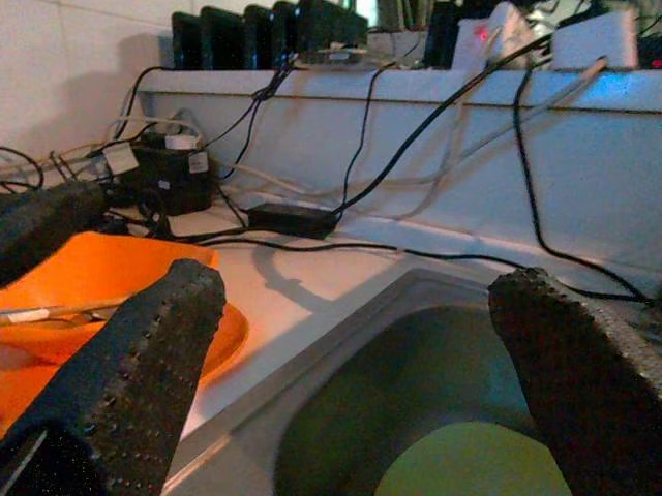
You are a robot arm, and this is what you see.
For this image, determine the depth of the surface at (491,87). Report lengths in mm. Digits only.
441
Nearer to camera: the surface at (132,86), or the surface at (294,317)?
surface at (294,317)
Could you work out the distance between the surface at (133,103) and the surface at (294,317)? Report lengths in mm. Digits only.
631
Which of these two is further from the camera: the surface at (241,473), the surface at (565,25)?
surface at (565,25)
Is the surface at (133,103) farther from the camera than the surface at (408,451), or is it the other way around?
surface at (133,103)
how far the surface at (408,451) from the surface at (241,473)
Report lengths in mm. Digits only.
254
